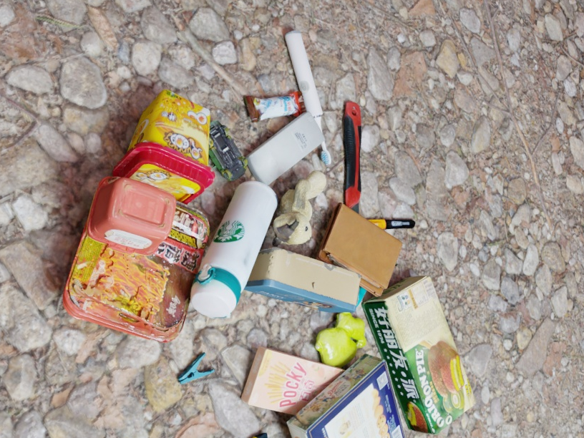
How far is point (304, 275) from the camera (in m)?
0.942
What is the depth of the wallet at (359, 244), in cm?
105.2
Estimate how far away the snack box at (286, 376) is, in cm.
97.4
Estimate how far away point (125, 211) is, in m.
0.736
